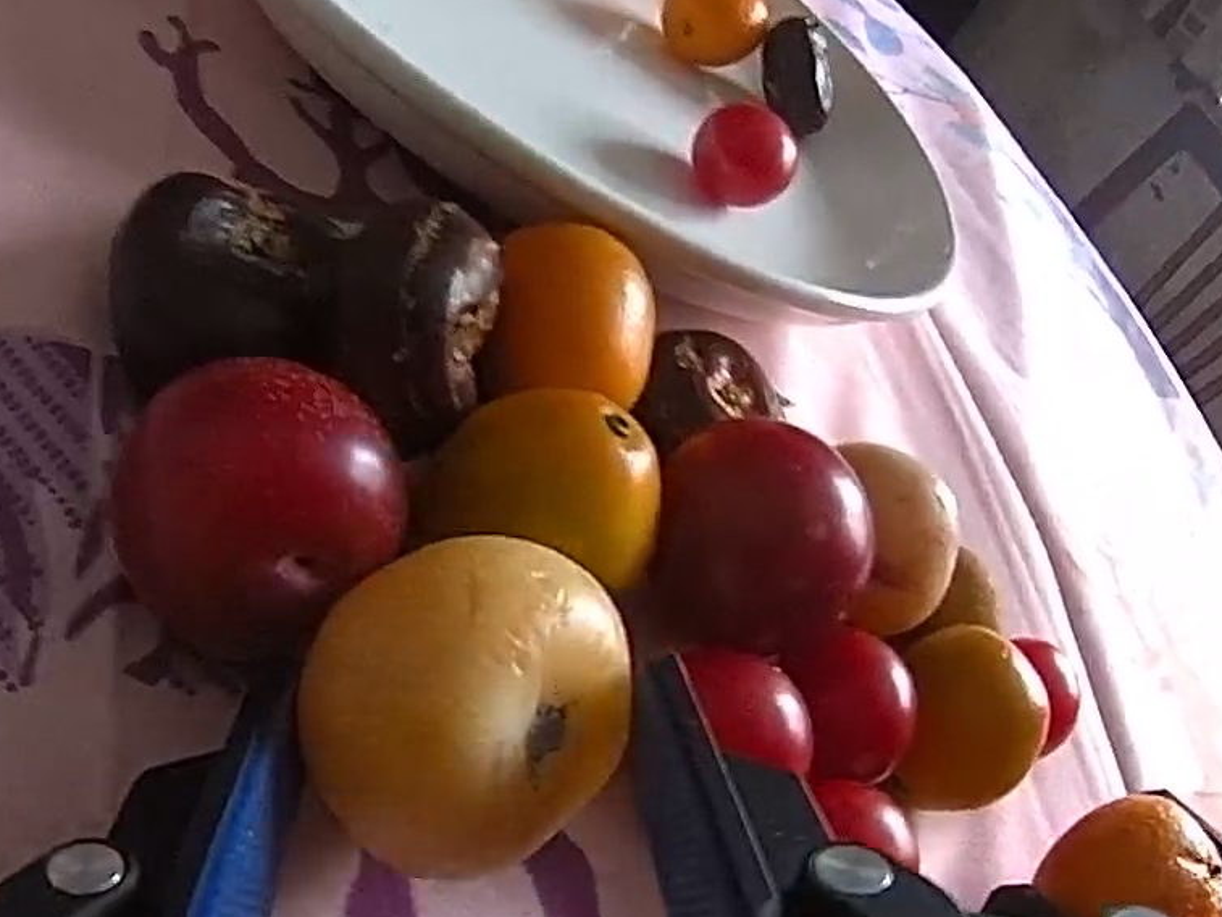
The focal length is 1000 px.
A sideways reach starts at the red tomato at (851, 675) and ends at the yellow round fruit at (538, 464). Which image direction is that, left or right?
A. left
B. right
A
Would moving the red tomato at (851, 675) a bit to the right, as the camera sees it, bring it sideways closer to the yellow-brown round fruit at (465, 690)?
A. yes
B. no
B
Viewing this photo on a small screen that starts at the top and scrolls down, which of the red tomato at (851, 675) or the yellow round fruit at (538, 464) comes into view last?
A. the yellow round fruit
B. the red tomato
B
